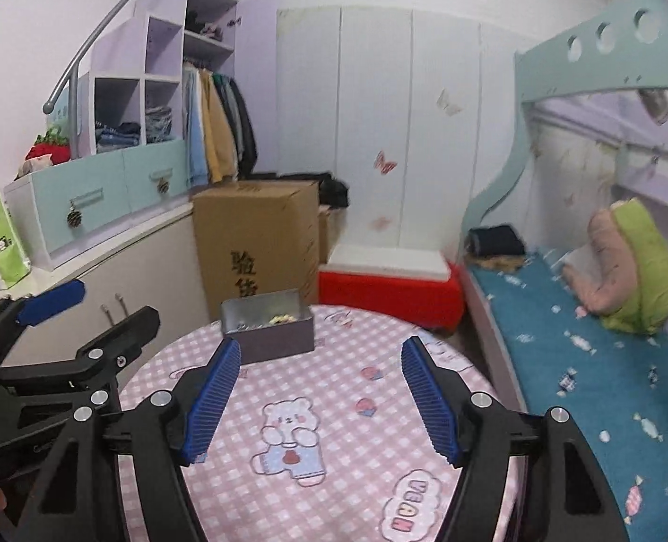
**Question:** With the surface at 217,408 as zero, what's the depth of the surface at 372,99? Tell me briefly.
**Answer:** I'd say 4.3ft.

**Question:** Which is closer to the camera if you compare the surface at 512,468 and the surface at 388,197? Tell me briefly.
**Answer:** The surface at 512,468 is in front.

**Question:** Judge whether the surface at 433,95 lies more than 7ft away from the camera.
**Answer:** No

**Question:** Between the surface at 307,230 and the surface at 217,408, what's the distance? Tell me briefly.
**Answer:** Estimated: 3.6ft.

**Question:** From the camera, how far is the surface at 297,52? Tell me briefly.
**Answer:** The camera is 4.3ft from the surface at 297,52.

**Question:** Check: the surface at 307,230 nearer than 7ft to camera?
**Answer:** Yes

